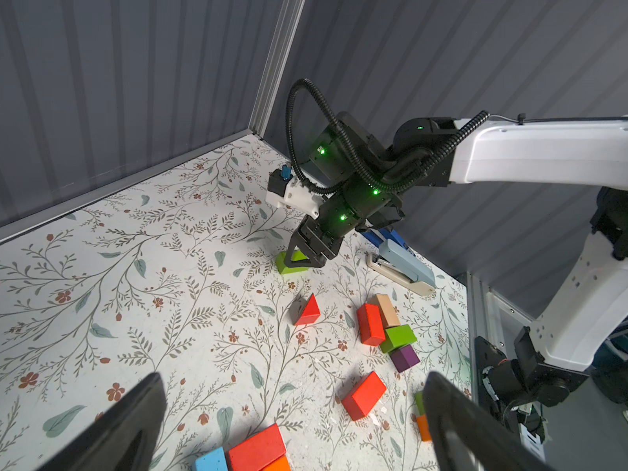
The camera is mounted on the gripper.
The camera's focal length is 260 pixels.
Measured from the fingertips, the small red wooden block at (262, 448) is 0.251m away.
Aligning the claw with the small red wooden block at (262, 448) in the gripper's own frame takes 0.032m left and 0.231m down.
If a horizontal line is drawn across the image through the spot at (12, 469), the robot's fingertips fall above it.
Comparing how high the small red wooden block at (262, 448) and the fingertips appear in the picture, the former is lower.
